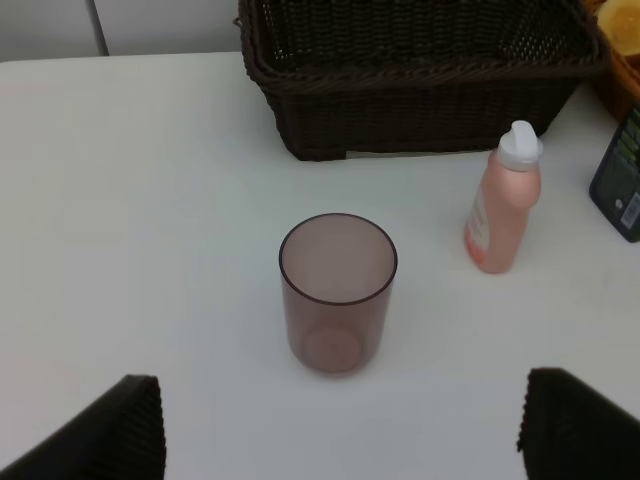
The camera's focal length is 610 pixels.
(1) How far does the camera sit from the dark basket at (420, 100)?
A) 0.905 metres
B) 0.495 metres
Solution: B) 0.495 metres
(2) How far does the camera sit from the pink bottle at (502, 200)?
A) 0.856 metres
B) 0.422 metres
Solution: B) 0.422 metres
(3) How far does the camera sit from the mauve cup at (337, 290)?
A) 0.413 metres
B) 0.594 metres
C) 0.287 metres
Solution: A) 0.413 metres
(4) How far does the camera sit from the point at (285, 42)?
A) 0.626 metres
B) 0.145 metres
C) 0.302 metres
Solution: A) 0.626 metres
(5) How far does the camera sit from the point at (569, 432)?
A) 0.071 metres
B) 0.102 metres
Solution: B) 0.102 metres
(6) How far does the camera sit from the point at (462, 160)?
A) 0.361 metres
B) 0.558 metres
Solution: B) 0.558 metres
